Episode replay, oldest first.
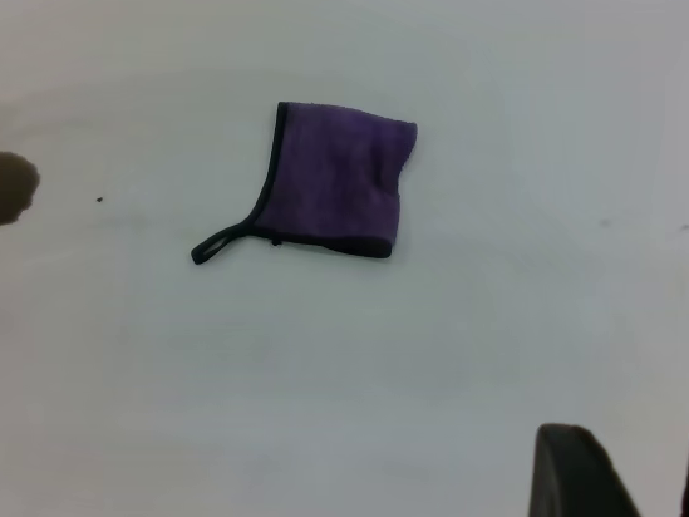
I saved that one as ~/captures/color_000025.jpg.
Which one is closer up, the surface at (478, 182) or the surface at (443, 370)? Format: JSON {"estimate": "surface at (443, 370)"}
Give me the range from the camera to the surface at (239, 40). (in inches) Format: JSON {"estimate_in": 26.4}
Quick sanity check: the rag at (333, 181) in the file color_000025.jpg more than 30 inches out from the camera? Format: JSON {"estimate": false}
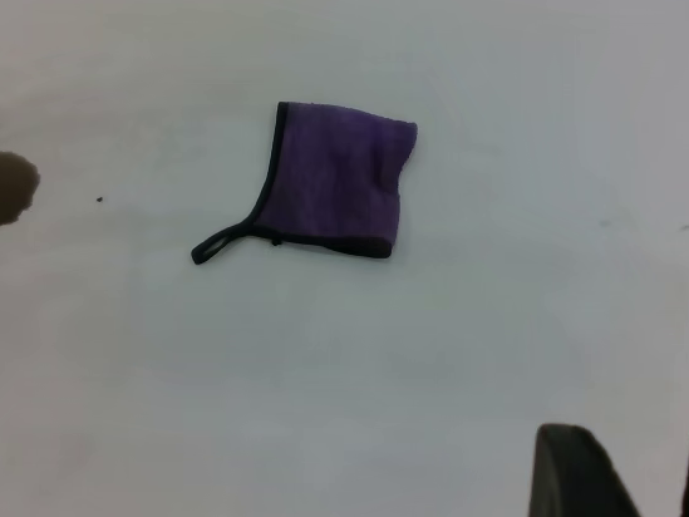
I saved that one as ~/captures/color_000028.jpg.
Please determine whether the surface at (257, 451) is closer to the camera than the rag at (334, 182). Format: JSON {"estimate": true}
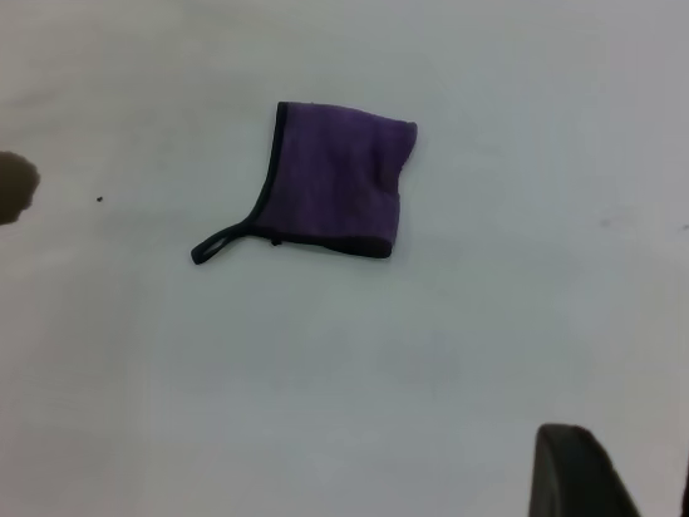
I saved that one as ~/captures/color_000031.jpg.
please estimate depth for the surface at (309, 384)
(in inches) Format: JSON {"estimate_in": 20.0}
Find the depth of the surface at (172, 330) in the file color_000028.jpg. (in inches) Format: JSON {"estimate_in": 20.7}
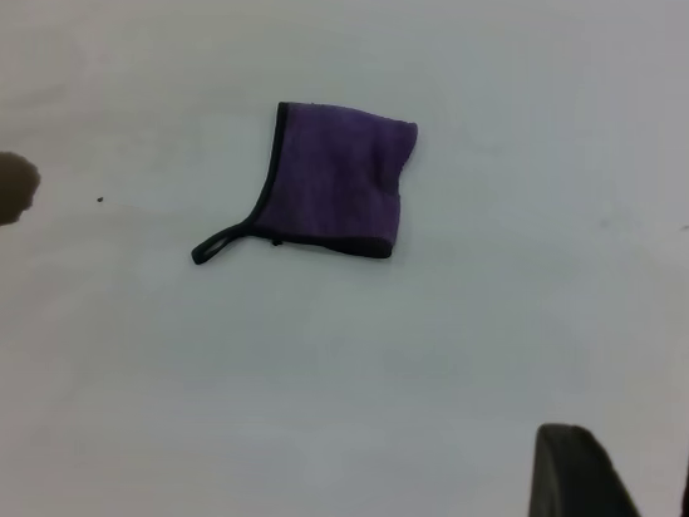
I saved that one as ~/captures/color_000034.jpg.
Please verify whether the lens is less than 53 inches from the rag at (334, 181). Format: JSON {"estimate": true}
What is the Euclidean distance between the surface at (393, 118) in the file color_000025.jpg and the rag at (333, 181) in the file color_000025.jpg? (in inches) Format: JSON {"estimate_in": 3.6}
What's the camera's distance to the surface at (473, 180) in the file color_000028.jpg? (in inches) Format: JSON {"estimate_in": 23.5}
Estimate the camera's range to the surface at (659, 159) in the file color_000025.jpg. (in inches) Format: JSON {"estimate_in": 24.0}
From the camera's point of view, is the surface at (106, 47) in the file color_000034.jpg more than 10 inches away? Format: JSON {"estimate": true}
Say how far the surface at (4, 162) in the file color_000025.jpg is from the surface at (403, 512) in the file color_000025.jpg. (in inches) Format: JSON {"estimate_in": 15.8}
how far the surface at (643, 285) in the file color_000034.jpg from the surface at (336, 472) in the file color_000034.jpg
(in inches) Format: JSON {"estimate_in": 10.1}
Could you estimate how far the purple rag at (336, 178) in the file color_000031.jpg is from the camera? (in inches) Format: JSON {"estimate_in": 22.8}
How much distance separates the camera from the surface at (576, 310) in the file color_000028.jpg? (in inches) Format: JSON {"estimate_in": 21.3}
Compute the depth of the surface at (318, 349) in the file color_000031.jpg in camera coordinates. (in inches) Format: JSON {"estimate_in": 20.5}
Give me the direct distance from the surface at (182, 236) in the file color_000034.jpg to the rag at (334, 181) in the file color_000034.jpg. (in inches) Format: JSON {"estimate_in": 4.8}
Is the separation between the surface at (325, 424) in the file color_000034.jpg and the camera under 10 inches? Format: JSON {"estimate": false}
